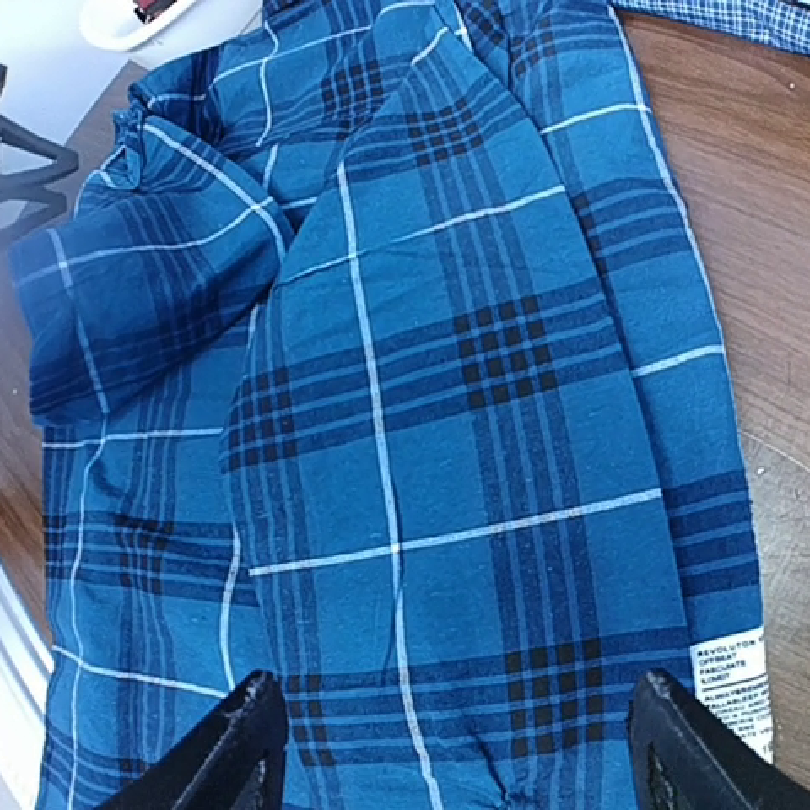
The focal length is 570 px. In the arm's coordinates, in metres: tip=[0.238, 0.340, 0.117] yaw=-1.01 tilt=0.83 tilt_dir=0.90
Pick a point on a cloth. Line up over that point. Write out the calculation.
Cloth: pixel (378, 336)
Going straight down, the gripper lands at: (555, 657)
Offset right in the picture ≈ -0.061 m
Offset up in the picture ≈ 0.122 m
Picture right, in the arm's axes = (cos(yaw), sin(yaw)) = (cos(-1.01), sin(-1.01)) = (0.532, -0.847)
Picture up, in the arm's axes = (-sin(yaw), cos(yaw)) = (0.847, 0.532)
Move = offset right × picture right + offset up × picture up = -0.061 × (0.532, -0.847) + 0.122 × (0.847, 0.532) = (0.071, 0.117) m
Target = tip + move = (0.238, 0.340) + (0.071, 0.117) = (0.309, 0.457) m
Distance to move = √(0.071² + 0.117²) = 0.137 m
Already lined up (within 0.02 m)? 0.137 ≥ 0.02, so no
